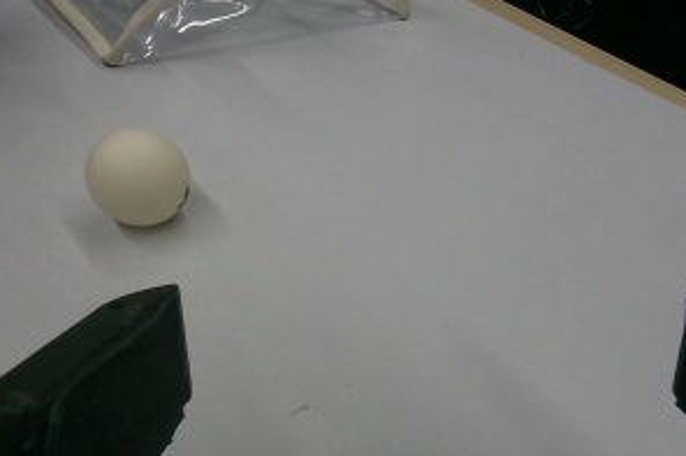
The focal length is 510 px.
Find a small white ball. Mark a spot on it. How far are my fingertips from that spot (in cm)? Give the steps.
Where the fingertips would meet: pixel (428, 301), depth ≈ 11.2 cm
Small white ball: pixel (137, 174), depth ≈ 19.7 cm
Forward = object depth - fingertip depth = 19.7 - 11.2 = 8.5 cm
Right of the fingertips ≈ -10.7 cm
Down from the fingertips ≈ -4.5 cm
Straight-line distance = √(forward² + right² + down²) = √(8.5² + (-10.7)² + (-4.5)²) = 14.4 cm
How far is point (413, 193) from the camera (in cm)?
26.1
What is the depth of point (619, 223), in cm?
26.9
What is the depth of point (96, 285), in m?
0.19
